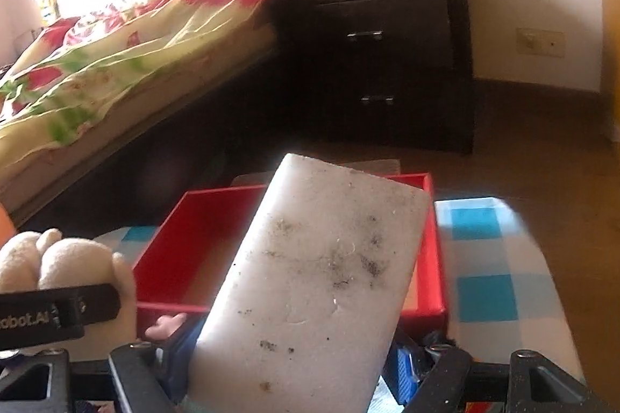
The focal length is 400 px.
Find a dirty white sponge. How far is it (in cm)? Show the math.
Position in the image: (297, 333)
Opposite edges: (227, 274), (394, 329)
Size in pixels = √((394 − 227)² + (329 − 274)²) = 176 px
Physical size ≈ 5.3 cm
Depth = focal length × physical size ÷ size in pixels = 400 × 5.3 ÷ 176 = 12.0 cm
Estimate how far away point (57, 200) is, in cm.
61.6
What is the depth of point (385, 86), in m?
1.04
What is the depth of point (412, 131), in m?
1.09
